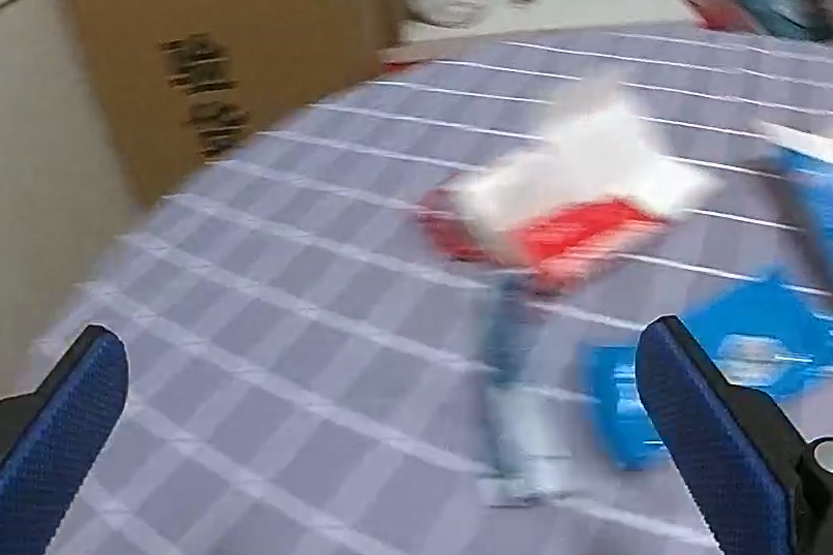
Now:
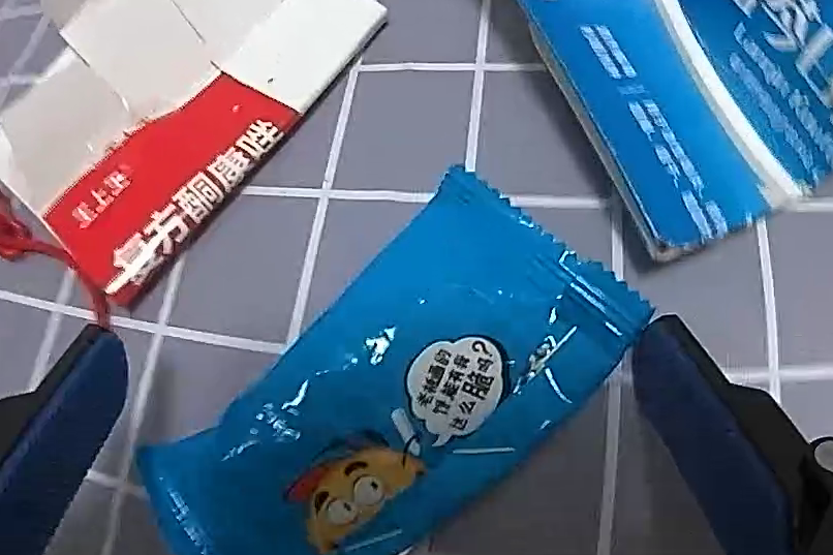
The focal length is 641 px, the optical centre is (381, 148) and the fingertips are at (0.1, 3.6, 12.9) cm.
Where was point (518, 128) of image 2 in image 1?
[782, 254]
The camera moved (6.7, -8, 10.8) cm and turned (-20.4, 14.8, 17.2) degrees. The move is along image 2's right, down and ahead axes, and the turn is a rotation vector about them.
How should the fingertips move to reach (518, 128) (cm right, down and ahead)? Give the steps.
Same point in image 1: (782, 254)
Lens distortion: significant, but it mostly cancels in the depth
Without the rotation = (782, 254) rotated by (20.4, -14.8, -17.2) degrees = (569, -64)
Parallax in y = -64 - 128 = -192 px
Pixels from centre = -64 - 148 = -212 px
Depth = (focal length * move down - pixels from centre * move ahead) / parallax = (641 * (-8) - (-212) * 10.8) / (-192) = (-5128 - (-2289.6)) / (-192) = -2838.4 / (-192) = 14.8 cm
Right of the camera = (x - centre x) * depth / focal length = (518 - 381) * 14.8 / 641 = 3.2 cm
Down from the camera = (y - centre y) * depth / focal length = (128 - 148) * 14.8 / 641 = -0.5 cm
From the fingertips = (right, down, depth) - fingertips = (3.2, -0.5, 14.8) - (0.1, 3.6, 12.9) = (3.1, -4.1, 1.9) cm
If I closed now, would that point be between the fingertips? no
